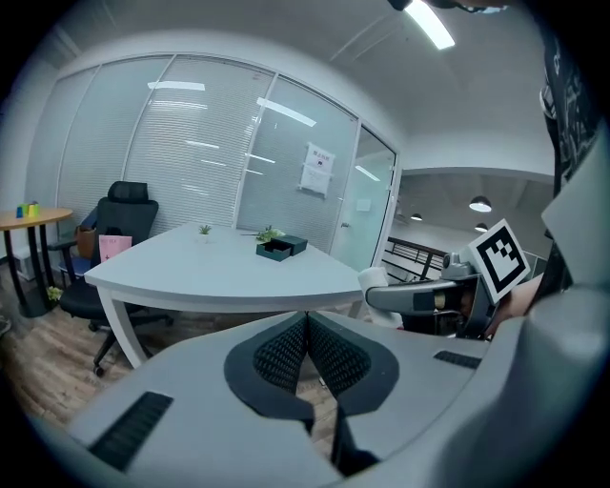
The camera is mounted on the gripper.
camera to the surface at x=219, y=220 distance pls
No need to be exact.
Relative to the camera, the surface at x=219, y=220 sits at a depth of 114 centimeters.
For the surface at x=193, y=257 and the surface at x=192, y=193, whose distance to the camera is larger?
From the camera's viewpoint, the farther of the surface at x=193, y=257 and the surface at x=192, y=193 is the surface at x=192, y=193.
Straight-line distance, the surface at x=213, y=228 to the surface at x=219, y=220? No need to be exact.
The surface at x=219, y=220 lies at a distance from the surface at x=213, y=228 of about 15 centimeters.
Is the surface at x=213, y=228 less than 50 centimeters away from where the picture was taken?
no
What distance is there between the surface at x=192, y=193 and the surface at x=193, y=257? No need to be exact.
Straight-line distance, the surface at x=192, y=193 to the surface at x=193, y=257: 87 centimeters.
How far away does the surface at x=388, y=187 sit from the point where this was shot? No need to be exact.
The surface at x=388, y=187 lies at roughly 211 centimeters from the camera.
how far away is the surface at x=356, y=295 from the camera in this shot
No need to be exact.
From the lens, the surface at x=356, y=295 is about 53 centimeters away.
